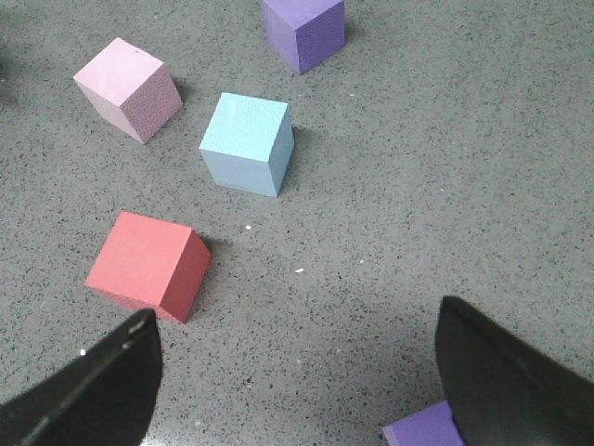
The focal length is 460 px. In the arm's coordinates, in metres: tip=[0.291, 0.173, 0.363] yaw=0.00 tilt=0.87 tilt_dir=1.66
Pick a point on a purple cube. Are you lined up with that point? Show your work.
Purple cube: at (303, 28)
Where the gripper would land if lowered vertically: (342, 421)
Offset right in the picture ≈ -0.012 m
Offset up in the picture ≈ 0.330 m
Picture right, in the arm's axes = (cos(yaw), sin(yaw)) = (cos(0.00), sin(0.00)) = (1.000, 0.000)
Picture up, in the arm's axes = (-sin(yaw), cos(yaw)) = (0.000, 1.000)
Move = offset right · picture right + offset up · picture up = -0.012 · (1.000, 0.000) + 0.330 · (0.000, 1.000) = (-0.012, 0.330) m
Target = tip + move = (0.291, 0.173) + (-0.012, 0.330) = (0.279, 0.503) m
Length of the move = √((-0.012)² + 0.330²) = 0.330 m
Lined up (within 0.02 m)? 0.330 ≥ 0.02, so no
